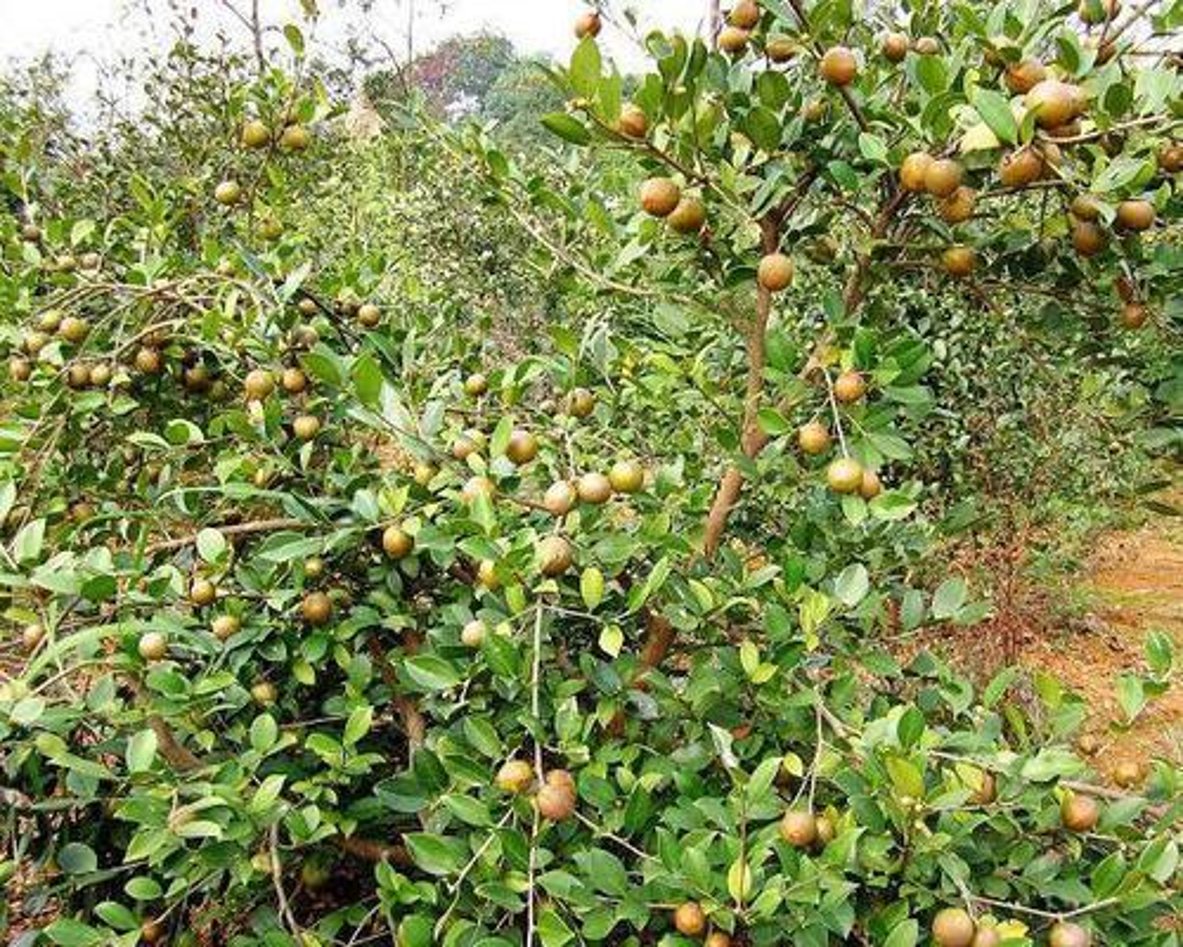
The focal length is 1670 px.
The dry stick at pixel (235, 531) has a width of two centimetres.
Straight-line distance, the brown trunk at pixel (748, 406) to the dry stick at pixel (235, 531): one hundred five centimetres.
